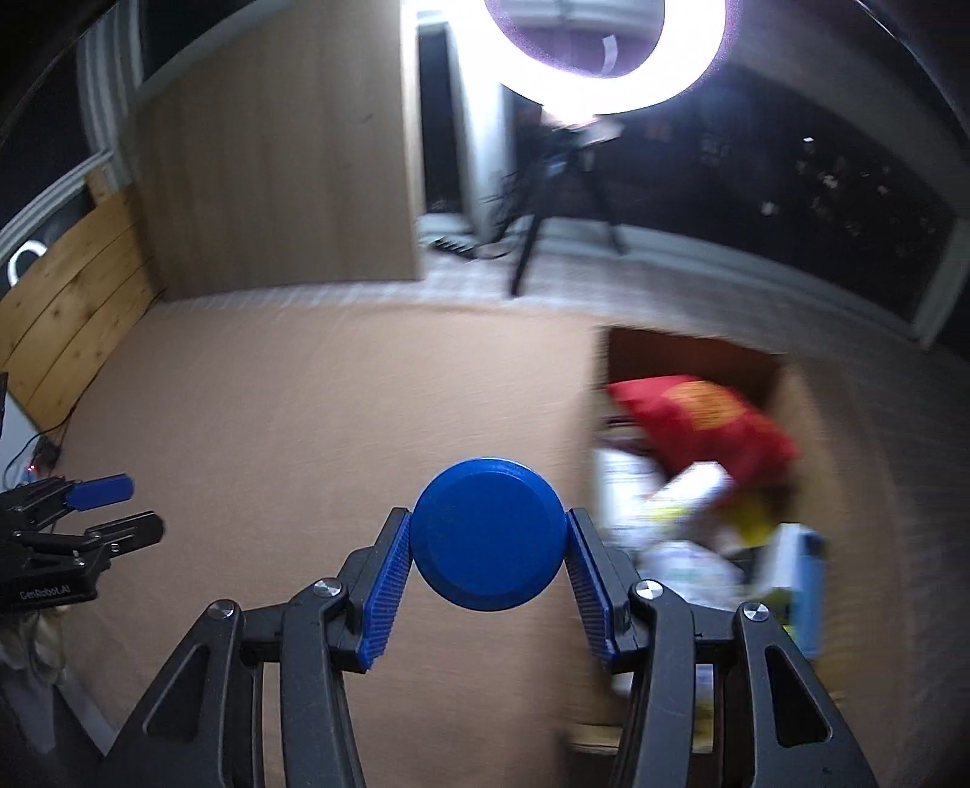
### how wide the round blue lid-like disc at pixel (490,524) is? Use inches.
1.7 inches

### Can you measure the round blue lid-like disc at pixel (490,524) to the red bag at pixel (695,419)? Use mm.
154 millimeters

